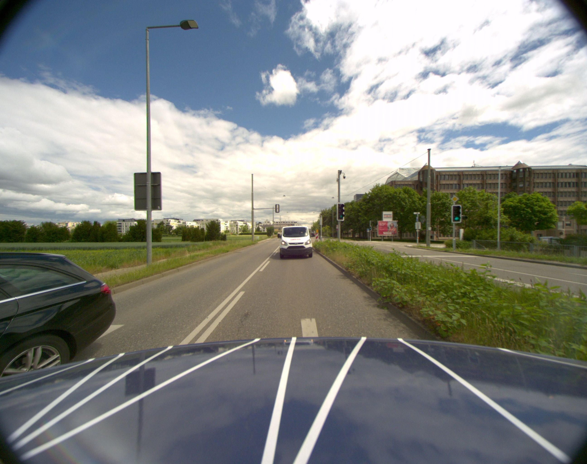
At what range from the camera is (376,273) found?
557 centimetres

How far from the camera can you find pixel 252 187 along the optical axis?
32.5 meters

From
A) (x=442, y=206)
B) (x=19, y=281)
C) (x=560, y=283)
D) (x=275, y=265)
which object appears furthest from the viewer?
(x=442, y=206)

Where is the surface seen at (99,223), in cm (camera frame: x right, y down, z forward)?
(-4428, -236, 4683)

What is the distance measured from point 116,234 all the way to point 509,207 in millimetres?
85169

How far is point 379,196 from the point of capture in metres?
51.2

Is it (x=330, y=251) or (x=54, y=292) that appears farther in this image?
(x=330, y=251)

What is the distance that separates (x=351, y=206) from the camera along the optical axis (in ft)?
192

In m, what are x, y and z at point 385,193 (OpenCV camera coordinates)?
(21.76, -9.75, 49.18)

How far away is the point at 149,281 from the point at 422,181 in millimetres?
77367

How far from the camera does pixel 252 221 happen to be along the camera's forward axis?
106 ft

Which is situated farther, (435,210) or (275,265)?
(435,210)

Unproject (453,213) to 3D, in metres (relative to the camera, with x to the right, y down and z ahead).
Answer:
(12.18, -1.59, 15.83)

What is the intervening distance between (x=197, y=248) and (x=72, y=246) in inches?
909

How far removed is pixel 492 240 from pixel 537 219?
32.5m

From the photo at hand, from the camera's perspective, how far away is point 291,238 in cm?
1226

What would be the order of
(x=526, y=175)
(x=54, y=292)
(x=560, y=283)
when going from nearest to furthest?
1. (x=54, y=292)
2. (x=560, y=283)
3. (x=526, y=175)

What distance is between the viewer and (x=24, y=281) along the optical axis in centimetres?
203

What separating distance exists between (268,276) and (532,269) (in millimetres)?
11130

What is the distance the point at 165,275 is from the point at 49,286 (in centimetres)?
601

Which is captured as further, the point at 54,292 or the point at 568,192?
the point at 568,192

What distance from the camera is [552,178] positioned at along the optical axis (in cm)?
6576

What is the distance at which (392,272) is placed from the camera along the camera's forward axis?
16.4 ft
